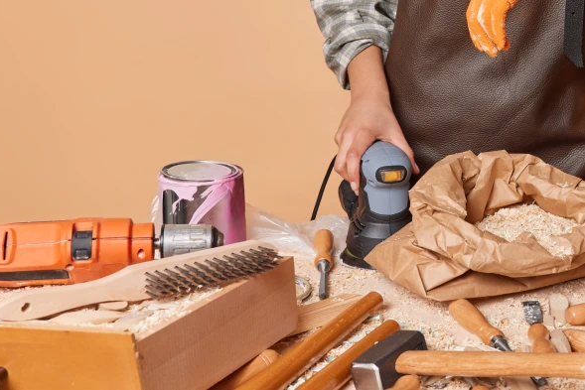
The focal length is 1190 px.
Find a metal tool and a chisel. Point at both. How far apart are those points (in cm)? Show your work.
Metal tool: at (145, 280), depth ≈ 125.8 cm
Chisel: at (482, 328), depth ≈ 137.0 cm
Offset in the image plane ≈ 38.4 cm
Depth offset = 137.0 − 125.8 = 11.2 cm
Total distance = √(offset in the image plane² + depth offset²) = √(38.4² + 11.2²) = 40.0 cm
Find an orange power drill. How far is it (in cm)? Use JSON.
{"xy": [69, 250], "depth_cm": 129.2}
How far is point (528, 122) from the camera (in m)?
1.681
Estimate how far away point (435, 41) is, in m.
1.699
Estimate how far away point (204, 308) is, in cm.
122.2
